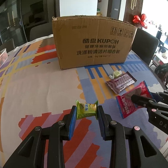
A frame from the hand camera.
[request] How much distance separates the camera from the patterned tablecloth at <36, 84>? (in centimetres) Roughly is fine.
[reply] 21 centimetres
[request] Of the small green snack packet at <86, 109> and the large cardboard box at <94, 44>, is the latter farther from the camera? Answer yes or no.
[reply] yes
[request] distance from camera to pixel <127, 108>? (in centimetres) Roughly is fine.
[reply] 14 centimetres
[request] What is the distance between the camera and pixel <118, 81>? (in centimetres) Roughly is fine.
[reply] 20 centimetres
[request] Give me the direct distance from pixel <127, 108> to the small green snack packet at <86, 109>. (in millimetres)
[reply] 93 millimetres
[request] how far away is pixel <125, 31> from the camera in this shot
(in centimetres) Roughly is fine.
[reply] 16 centimetres
